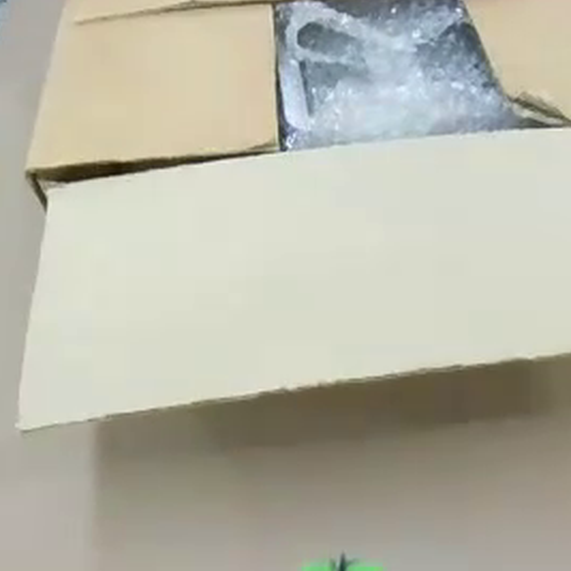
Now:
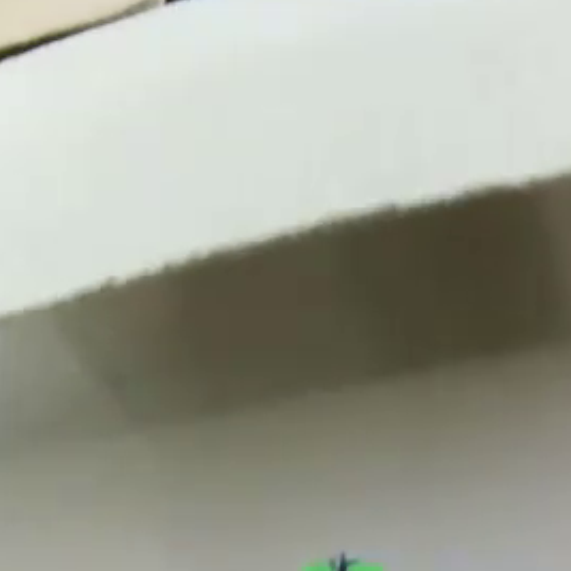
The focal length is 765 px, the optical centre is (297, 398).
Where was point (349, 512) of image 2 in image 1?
[377, 527]
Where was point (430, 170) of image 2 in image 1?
[479, 339]
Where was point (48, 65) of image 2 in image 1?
[191, 184]
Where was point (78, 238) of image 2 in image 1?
[249, 350]
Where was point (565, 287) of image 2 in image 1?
[536, 379]
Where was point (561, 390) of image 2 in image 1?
[526, 454]
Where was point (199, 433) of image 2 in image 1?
[269, 461]
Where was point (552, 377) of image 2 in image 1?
[521, 444]
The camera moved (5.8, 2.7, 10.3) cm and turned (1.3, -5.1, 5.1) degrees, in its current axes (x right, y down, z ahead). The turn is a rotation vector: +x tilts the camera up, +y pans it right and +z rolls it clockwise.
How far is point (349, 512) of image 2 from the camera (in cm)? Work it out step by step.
Match in image 1: (377, 527)
Lens distortion: small
Corrected for the turn = (377, 527) rotated by (-1.3, 5.1, -5.1) degrees = (459, 536)
Parallax in x = 459 − 349 = 110 px
Pixels from centre = 459 − 297 = 162 px
Depth = (focal length × move right − pixels from centre × move ahead) ÷ parallax = (765 × 5.8 − 162 × 10.3) ÷ 110 = (4437 − 1668.6) ÷ 110 = 2768.4 ÷ 110 = 25.2 cm
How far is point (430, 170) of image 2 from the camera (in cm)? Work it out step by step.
Match in image 1: (479, 339)
Lens distortion: too large to triangulate
Depth by eye ≈ 15.6 cm
